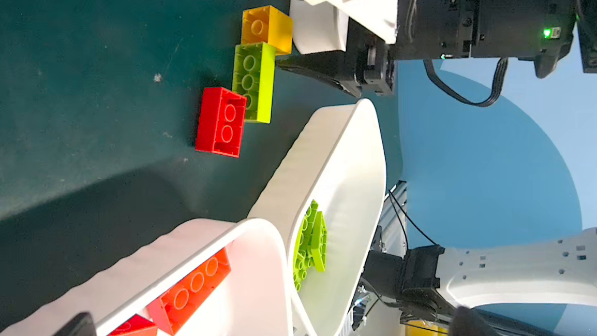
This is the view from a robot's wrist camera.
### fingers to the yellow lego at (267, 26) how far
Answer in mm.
244 millimetres

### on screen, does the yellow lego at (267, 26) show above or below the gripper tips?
above

